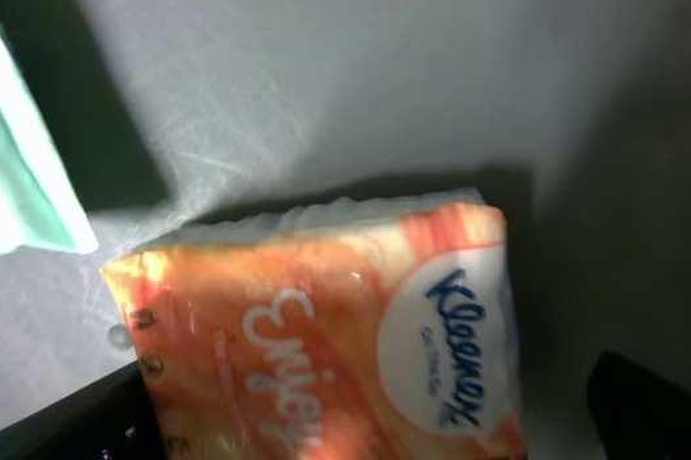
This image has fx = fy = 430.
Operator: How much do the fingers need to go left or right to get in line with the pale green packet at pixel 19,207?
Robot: The side-to-side move that centers the gripper on the pale green packet at pixel 19,207 is 2.6 inches to the left.
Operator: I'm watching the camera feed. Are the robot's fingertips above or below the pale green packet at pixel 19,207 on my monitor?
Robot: The robot's fingertips appear below the pale green packet at pixel 19,207 in the 2D image.
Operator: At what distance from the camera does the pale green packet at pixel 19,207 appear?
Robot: Measured from the camera, the pale green packet at pixel 19,207 is 3.1 inches away.
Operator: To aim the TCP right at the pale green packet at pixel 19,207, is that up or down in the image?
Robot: To point straight at the pale green packet at pixel 19,207, the robot's hand shifts in its camera picture up.
